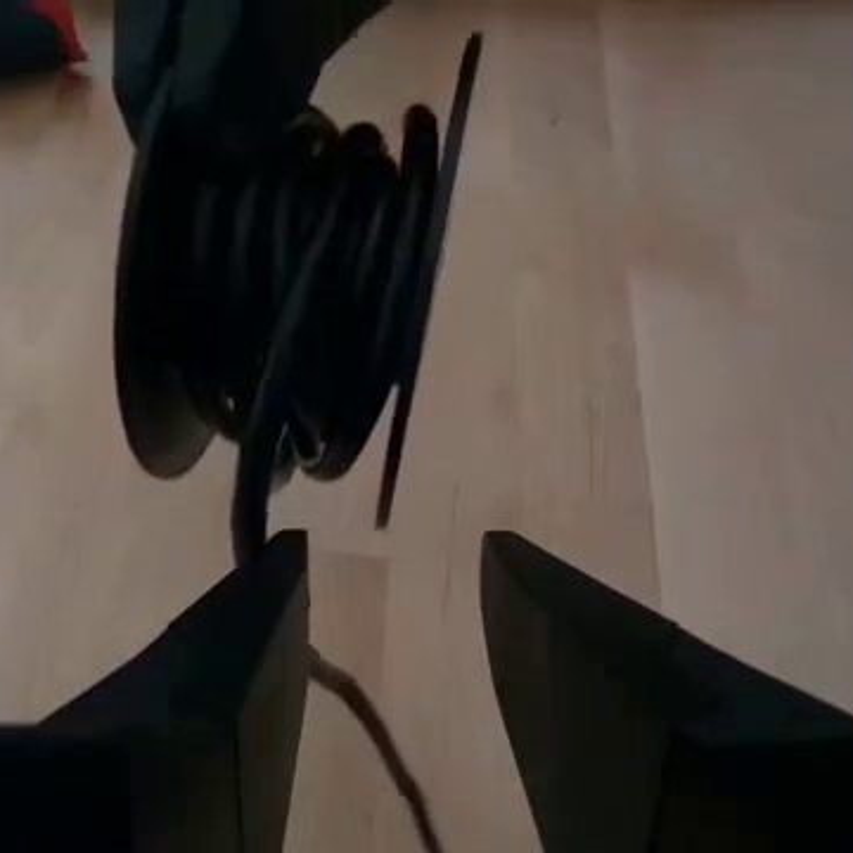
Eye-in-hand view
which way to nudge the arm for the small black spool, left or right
left

